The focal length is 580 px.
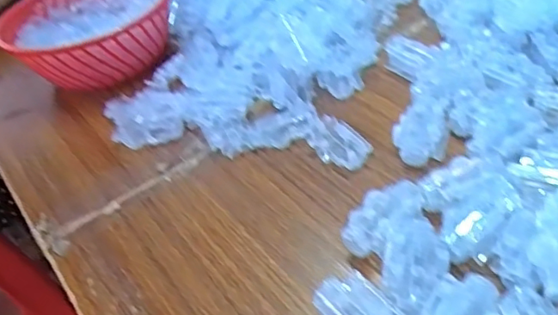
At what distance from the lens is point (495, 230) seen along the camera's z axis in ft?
1.320

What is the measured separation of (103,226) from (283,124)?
186 mm

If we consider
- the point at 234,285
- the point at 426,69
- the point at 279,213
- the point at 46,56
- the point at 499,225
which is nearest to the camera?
the point at 499,225

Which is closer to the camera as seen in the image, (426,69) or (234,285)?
(234,285)

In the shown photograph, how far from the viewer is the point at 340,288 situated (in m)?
0.399

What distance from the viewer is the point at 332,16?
2.139 ft

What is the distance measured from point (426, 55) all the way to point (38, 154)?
1.344 ft

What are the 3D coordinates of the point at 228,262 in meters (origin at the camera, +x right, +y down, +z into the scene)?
(-0.039, 0.083, 0.471)

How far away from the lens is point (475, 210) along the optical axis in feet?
1.376

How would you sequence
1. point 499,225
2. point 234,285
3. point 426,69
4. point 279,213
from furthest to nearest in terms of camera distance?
point 426,69 > point 279,213 > point 234,285 > point 499,225

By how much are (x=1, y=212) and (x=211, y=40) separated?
0.466 meters

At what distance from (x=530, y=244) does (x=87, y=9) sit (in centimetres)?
62.2

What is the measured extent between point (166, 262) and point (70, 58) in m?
0.282

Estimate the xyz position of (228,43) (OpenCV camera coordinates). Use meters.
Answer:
(-0.056, -0.128, 0.665)

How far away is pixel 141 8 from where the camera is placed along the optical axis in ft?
2.291

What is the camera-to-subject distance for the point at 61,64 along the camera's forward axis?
0.653 m

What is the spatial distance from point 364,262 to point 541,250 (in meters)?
0.131

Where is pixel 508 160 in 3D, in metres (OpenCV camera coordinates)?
(0.183, 0.003, 0.450)

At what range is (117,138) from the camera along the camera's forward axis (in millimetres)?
613

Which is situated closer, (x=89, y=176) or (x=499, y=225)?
(x=499, y=225)

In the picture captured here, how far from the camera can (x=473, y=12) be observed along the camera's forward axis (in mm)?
607

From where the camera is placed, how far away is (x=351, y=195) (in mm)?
500

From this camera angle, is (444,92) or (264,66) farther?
(264,66)
